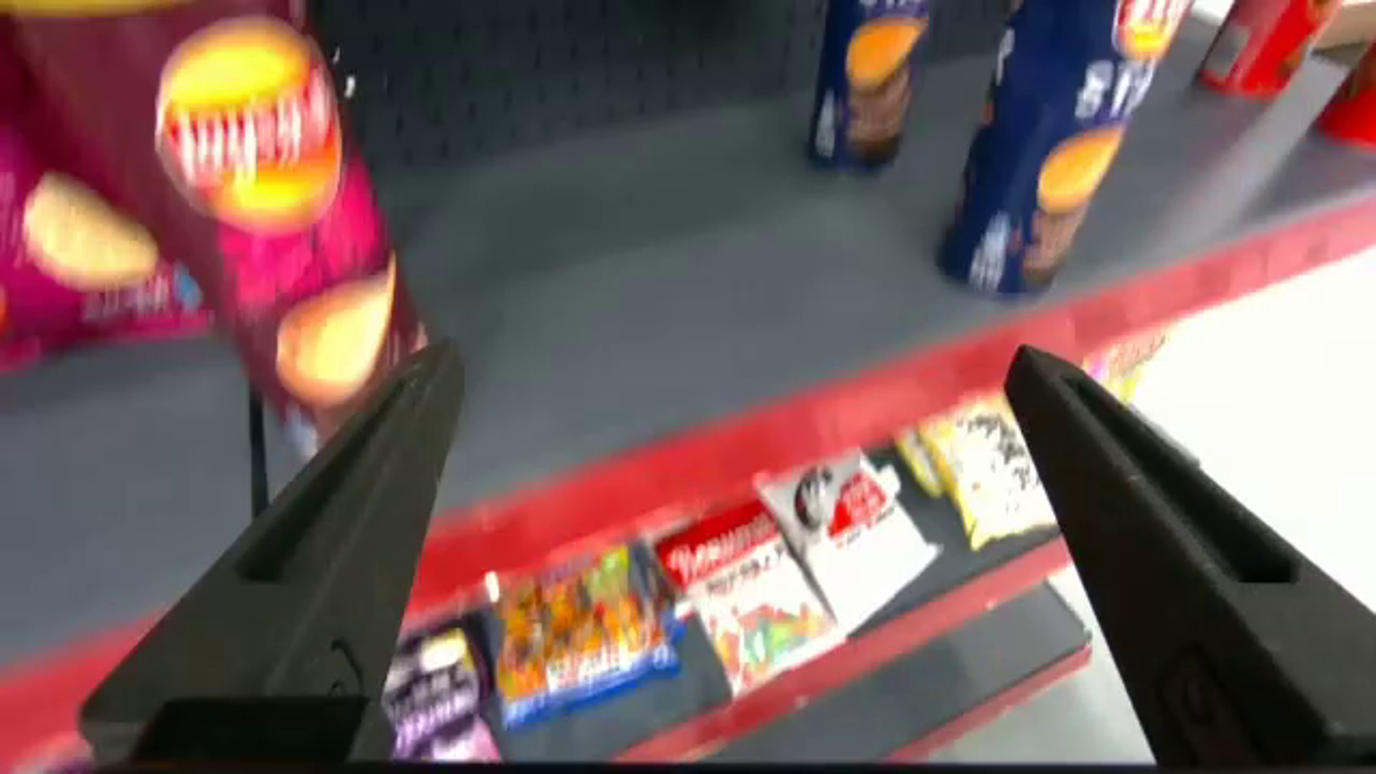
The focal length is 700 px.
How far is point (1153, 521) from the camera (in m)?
0.09
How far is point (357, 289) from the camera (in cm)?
22.4
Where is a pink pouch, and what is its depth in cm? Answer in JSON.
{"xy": [226, 158], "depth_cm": 18.4}
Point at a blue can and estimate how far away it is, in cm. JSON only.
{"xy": [1082, 50], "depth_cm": 29.9}
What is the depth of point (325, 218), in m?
0.21
